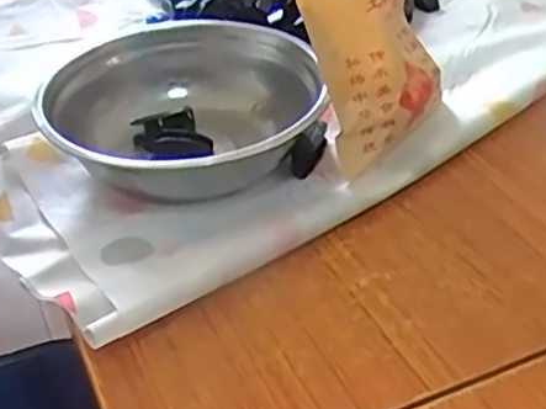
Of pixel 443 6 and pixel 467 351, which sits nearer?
pixel 467 351

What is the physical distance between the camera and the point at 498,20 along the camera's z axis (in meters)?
0.70

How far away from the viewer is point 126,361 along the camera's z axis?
0.41 metres

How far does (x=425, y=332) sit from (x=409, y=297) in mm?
26

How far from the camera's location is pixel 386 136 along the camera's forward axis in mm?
529

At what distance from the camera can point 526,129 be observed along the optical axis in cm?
56.9

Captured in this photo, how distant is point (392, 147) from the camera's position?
0.54 meters

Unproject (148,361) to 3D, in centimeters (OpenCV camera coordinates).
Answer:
(-6.9, 8.8, 40.9)

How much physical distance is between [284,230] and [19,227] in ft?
0.59

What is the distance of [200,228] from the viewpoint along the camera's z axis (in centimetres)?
47.6

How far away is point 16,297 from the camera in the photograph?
1.21m

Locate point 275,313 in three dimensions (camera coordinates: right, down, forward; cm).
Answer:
(0.1, 6.4, 43.3)

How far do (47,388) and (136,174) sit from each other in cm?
42.4

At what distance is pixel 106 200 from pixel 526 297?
0.27 meters

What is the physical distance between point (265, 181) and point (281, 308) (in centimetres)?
11.0

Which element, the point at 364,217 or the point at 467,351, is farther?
the point at 364,217

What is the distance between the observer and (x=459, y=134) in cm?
55.7

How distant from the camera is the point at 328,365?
1.336ft

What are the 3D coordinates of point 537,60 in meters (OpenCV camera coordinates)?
(0.221, -0.120, 0.641)

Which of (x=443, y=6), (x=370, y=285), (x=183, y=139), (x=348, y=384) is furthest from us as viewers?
(x=443, y=6)

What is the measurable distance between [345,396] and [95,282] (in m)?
0.15

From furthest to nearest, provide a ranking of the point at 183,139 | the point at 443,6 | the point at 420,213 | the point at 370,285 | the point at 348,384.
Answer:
the point at 443,6 → the point at 183,139 → the point at 420,213 → the point at 370,285 → the point at 348,384

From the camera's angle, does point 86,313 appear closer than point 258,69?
Yes
